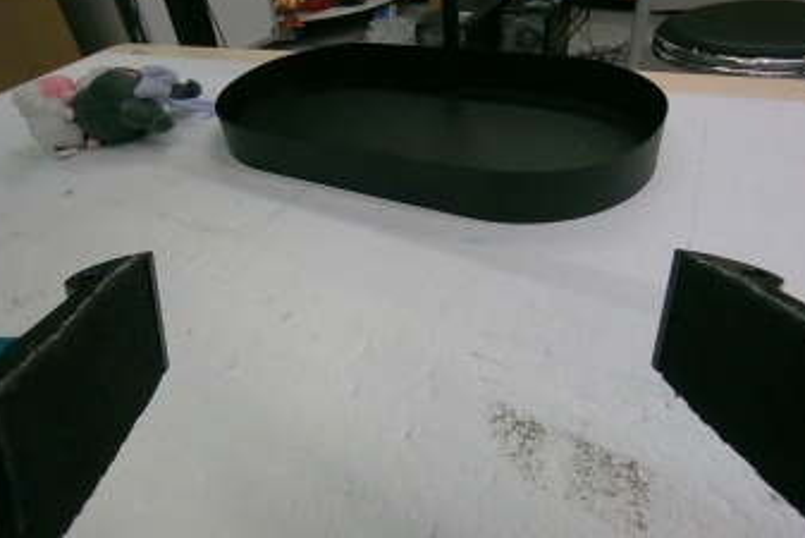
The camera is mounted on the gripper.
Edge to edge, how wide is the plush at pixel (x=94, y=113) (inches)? I'd put it at 2.2in.
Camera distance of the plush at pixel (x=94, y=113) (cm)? Roughly 38.9cm from the viewpoint.
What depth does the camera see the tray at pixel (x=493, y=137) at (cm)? Somewhere near 33.3cm.
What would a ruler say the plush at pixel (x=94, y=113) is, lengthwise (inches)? I make the plush at pixel (x=94, y=113) about 5.3in.
